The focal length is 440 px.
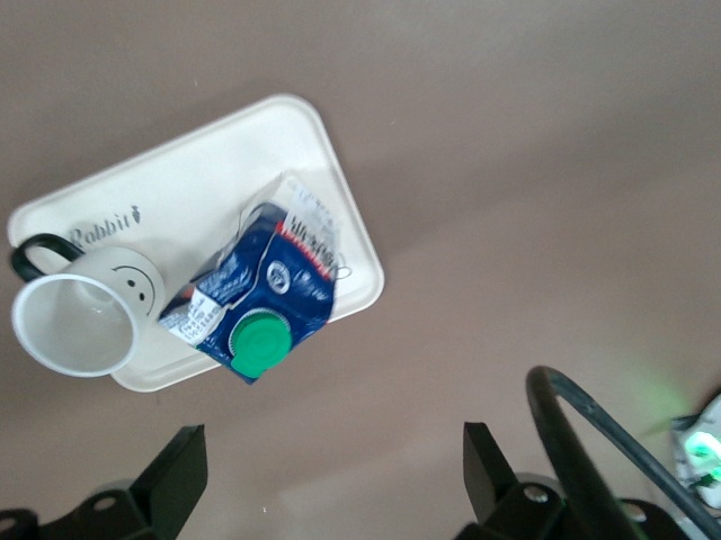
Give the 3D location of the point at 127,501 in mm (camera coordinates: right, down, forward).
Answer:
(-57, 55, 104)

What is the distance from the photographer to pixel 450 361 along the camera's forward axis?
0.50 meters

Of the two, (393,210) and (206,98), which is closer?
(206,98)

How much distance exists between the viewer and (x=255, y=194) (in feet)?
1.33

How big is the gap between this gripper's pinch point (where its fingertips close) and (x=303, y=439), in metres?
0.39

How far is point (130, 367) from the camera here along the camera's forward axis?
18.22 inches

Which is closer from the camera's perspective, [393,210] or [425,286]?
[393,210]

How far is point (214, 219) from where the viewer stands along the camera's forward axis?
411 millimetres

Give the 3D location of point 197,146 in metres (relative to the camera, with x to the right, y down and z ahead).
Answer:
(-0.147, -0.111, 0.385)

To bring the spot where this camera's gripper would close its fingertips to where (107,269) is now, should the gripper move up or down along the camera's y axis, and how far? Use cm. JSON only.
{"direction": "up", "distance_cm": 6.2}

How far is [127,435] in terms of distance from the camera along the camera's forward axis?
50.1 cm

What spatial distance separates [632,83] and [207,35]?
0.38 m

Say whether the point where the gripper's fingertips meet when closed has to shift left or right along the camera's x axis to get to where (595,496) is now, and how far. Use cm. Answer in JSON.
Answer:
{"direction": "right", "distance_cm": 5.6}

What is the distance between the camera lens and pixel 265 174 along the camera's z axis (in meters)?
0.40

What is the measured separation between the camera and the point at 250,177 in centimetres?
39.8

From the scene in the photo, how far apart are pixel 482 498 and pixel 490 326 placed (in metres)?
0.38

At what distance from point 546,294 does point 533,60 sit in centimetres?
23.9

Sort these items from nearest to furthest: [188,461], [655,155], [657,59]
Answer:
[188,461]
[657,59]
[655,155]

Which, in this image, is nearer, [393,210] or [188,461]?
[188,461]

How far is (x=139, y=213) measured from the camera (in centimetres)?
40.3

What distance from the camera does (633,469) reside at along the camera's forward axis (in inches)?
22.43

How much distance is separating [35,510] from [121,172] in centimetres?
43.9

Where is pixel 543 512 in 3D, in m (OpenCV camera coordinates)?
(0.040, 0.054, 0.097)

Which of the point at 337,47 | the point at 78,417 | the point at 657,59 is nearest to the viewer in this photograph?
the point at 337,47

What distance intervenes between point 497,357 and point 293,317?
0.33 m

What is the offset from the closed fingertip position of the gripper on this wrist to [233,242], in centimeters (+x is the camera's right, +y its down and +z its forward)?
(-7.4, -7.9, 12.2)

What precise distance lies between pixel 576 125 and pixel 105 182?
0.44 metres
